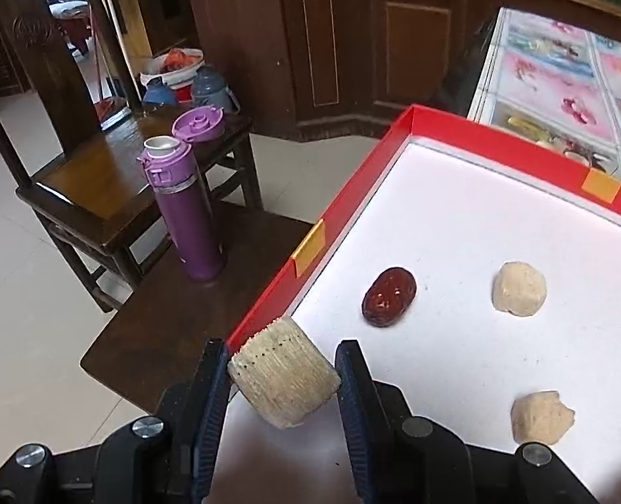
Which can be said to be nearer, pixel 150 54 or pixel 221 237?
pixel 221 237

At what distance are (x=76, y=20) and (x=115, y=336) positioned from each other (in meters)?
3.422

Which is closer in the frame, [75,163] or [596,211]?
[596,211]

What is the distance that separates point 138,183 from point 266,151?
923mm

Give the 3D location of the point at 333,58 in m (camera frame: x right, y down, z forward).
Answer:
(0.095, -0.726, 1.405)

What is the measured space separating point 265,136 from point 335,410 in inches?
64.08

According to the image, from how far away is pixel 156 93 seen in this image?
1.437 meters

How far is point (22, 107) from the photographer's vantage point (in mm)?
2478

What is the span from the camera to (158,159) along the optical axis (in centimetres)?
42.1

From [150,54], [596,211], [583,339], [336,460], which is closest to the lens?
[336,460]

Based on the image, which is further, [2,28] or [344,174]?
[344,174]

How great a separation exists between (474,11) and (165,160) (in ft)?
3.856

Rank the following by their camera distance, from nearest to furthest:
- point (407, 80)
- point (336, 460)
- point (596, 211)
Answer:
point (336, 460) < point (596, 211) < point (407, 80)

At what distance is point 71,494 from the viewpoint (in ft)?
0.198

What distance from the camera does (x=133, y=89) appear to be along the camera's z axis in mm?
937

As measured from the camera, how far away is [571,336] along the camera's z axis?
0.160 meters

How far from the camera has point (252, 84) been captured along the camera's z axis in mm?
1518

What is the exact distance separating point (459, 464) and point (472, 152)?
21.8 cm

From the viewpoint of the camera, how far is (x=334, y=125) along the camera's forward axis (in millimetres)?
1577

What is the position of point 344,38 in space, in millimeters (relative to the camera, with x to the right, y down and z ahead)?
(134, -788, 1350)

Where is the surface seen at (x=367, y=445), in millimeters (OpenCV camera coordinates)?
(12, 40, 77)

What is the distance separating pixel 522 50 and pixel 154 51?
72.04 inches

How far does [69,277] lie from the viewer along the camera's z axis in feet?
3.979
